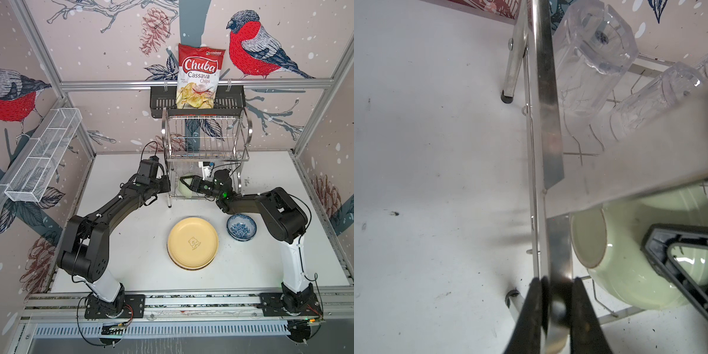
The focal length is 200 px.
* **the bowl seen at x=626, y=260 lateral position vs fingertips:** right 0.05 metres
* **the bowl seen at x=626, y=260 forward distance from tips along the gripper's pointing direction:** 0.03 metres
